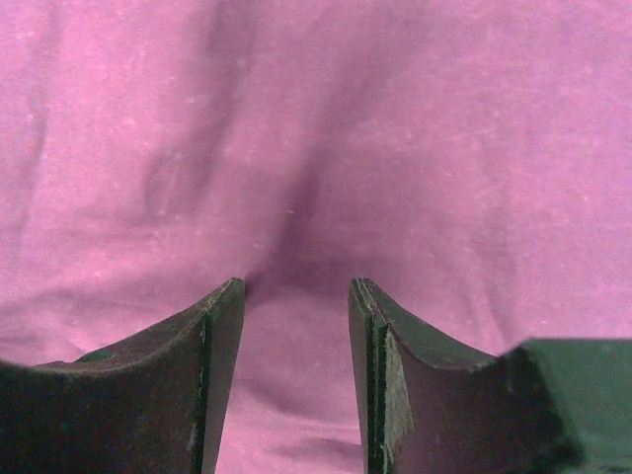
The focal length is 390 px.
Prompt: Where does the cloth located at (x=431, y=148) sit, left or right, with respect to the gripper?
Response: right

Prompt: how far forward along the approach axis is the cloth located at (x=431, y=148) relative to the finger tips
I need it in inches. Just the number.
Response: 1.2

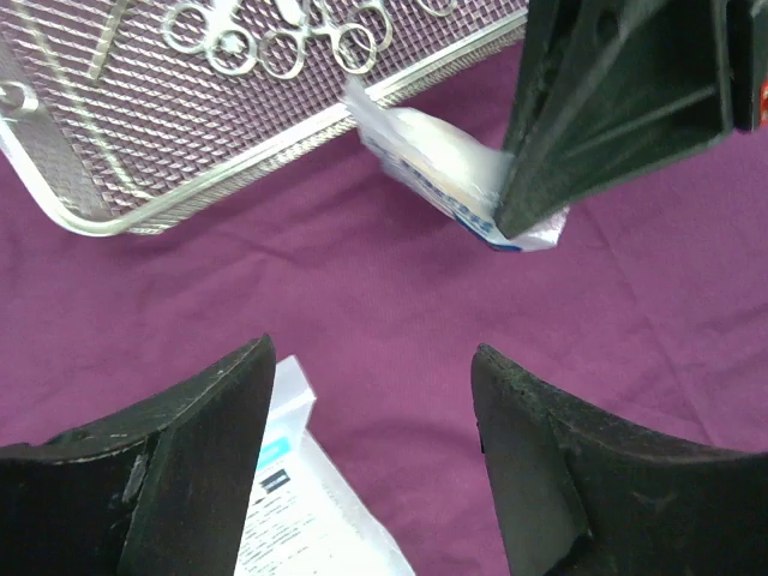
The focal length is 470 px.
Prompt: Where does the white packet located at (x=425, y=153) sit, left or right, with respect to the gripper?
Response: right

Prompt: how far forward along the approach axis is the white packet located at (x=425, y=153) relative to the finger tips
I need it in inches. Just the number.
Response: 2.7

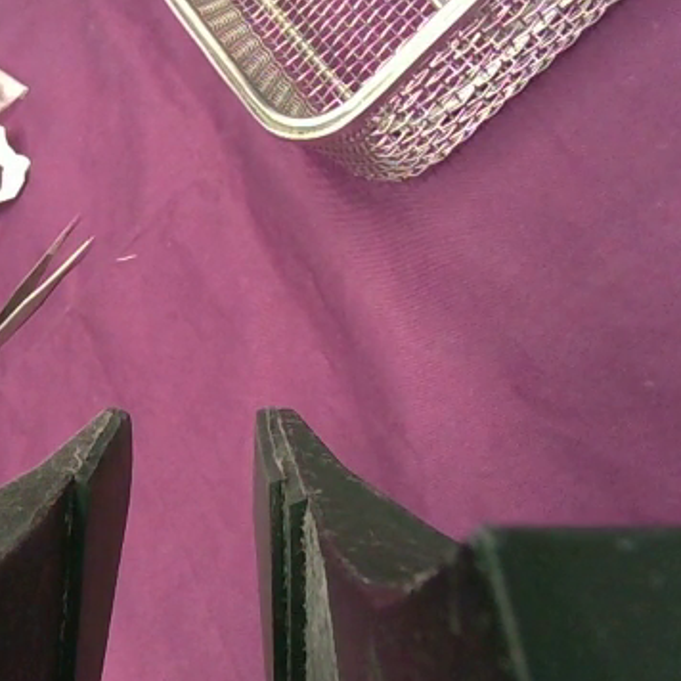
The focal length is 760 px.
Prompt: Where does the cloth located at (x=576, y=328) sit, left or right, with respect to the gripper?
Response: right

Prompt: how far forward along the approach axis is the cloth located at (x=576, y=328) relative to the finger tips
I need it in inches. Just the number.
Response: 2.5

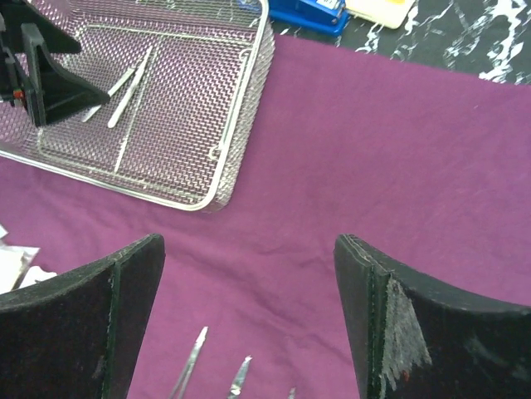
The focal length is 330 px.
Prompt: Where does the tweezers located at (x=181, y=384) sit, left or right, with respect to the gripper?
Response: left

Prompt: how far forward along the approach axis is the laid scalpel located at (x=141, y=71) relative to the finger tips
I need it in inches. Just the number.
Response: 13.7

